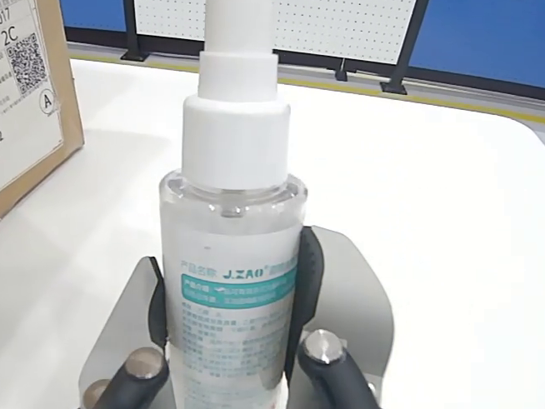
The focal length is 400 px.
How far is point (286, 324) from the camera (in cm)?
11.1
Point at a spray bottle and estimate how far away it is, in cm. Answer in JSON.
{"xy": [233, 206], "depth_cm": 9.1}
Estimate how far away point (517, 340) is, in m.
0.199
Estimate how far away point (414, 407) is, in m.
0.171
